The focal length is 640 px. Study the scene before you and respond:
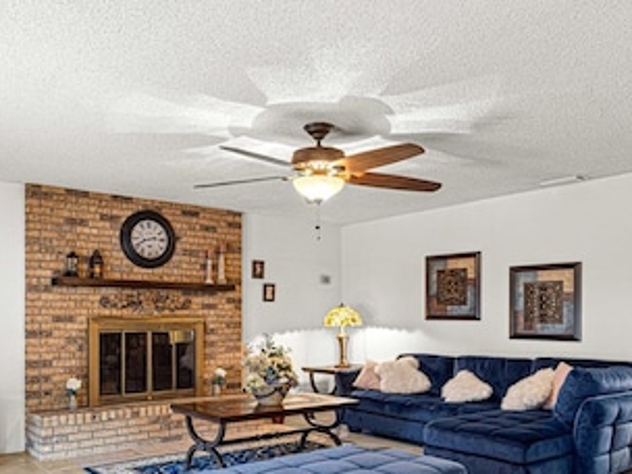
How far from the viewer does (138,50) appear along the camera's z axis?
10.0ft

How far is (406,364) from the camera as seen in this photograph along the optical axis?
266 inches

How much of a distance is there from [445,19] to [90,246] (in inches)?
181

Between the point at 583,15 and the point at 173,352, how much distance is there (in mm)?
5232

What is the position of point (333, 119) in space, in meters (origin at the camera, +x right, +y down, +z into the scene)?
(0.11, -0.70, 3.99)

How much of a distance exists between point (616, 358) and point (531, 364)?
736 mm

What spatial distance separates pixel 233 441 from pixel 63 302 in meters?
2.12

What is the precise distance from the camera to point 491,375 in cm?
619

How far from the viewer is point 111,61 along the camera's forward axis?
10.4ft

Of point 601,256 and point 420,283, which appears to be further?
point 420,283

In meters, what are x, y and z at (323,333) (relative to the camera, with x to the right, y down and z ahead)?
(0.09, 1.29, 8.24)

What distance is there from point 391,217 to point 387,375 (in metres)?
2.17

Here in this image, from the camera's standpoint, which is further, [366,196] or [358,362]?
[358,362]

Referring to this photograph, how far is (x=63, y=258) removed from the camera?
6.09 meters

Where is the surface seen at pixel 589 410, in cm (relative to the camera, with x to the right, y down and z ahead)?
(195, 125, 446)

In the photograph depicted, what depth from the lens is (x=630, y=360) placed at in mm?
5536

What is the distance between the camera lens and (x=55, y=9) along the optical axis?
2671 mm

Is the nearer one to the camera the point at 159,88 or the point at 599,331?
the point at 159,88

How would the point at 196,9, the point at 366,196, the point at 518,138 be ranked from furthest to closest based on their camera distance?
the point at 366,196 > the point at 518,138 > the point at 196,9

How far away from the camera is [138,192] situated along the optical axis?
634 cm

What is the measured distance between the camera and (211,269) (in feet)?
23.5

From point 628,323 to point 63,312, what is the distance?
5.20 m

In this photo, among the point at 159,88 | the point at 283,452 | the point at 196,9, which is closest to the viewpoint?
the point at 196,9
